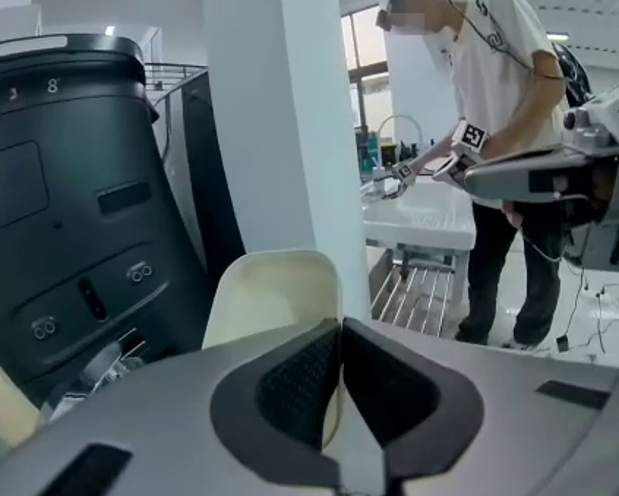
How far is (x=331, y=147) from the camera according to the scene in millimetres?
390

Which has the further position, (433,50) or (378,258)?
(433,50)

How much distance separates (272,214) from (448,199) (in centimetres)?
68.7

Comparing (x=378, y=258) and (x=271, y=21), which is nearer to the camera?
(x=271, y=21)

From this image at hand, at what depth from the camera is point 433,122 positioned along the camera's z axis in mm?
3798

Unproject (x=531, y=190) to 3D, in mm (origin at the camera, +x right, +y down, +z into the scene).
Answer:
(176, -38, 121)

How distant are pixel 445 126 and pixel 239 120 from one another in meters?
5.064

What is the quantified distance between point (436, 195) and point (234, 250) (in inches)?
32.54

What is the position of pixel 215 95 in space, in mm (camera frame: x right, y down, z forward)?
(-214, -320, 396)

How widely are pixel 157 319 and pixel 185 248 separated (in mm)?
191

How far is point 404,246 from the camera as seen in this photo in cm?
56.5

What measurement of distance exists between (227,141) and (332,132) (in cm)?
22.9

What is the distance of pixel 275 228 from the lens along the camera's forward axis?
0.453 meters

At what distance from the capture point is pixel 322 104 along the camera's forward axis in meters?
0.345

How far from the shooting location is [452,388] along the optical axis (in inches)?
2.09

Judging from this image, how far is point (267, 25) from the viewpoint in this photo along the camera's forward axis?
0.250m

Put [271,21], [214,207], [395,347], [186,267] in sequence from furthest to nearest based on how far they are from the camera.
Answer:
1. [214,207]
2. [186,267]
3. [271,21]
4. [395,347]

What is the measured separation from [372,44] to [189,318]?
590.9 cm

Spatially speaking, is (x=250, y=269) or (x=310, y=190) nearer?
(x=250, y=269)

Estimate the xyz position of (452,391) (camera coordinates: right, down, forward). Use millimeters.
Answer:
(39, 43, 52)

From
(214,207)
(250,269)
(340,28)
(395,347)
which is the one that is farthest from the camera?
(214,207)

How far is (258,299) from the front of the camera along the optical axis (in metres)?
0.144

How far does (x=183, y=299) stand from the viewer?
540 millimetres
